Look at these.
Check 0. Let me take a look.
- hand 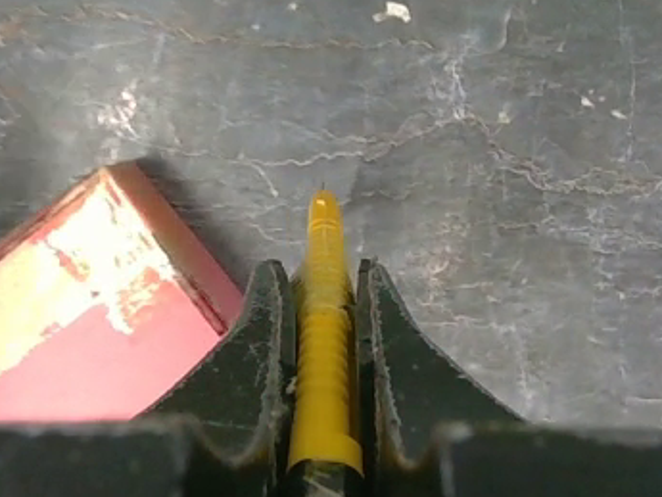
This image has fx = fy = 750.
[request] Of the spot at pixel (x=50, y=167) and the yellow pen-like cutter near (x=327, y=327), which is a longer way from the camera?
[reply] The more distant is the spot at pixel (x=50, y=167).
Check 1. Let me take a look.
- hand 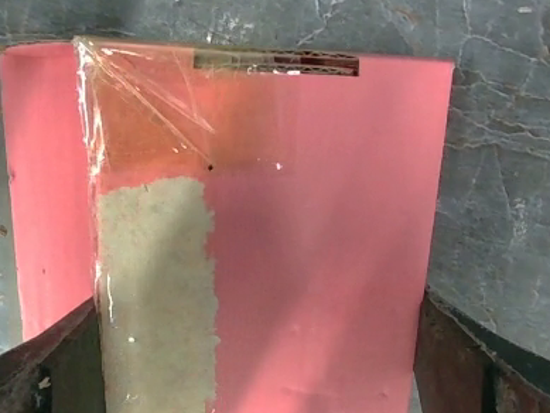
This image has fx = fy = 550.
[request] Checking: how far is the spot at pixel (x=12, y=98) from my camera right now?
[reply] Estimated at 135 millimetres.
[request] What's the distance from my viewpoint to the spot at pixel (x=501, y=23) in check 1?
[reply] It's roughly 141 millimetres from the lens.
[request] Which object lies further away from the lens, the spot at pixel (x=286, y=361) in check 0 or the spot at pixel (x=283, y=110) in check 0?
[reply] Looks like the spot at pixel (x=283, y=110) in check 0.
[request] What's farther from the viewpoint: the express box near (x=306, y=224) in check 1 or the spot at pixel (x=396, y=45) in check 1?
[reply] That would be the spot at pixel (x=396, y=45) in check 1.
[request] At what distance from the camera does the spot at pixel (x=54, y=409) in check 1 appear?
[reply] Estimated at 97 millimetres.
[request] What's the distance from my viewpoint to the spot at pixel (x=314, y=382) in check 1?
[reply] It's roughly 135 millimetres from the lens.
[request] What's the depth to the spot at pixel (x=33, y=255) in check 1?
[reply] Its depth is about 143 millimetres.
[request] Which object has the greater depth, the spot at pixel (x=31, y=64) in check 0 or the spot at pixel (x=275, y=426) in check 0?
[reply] The spot at pixel (x=31, y=64) in check 0 is the farther one.
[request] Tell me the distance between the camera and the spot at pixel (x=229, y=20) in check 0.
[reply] About 225 millimetres.
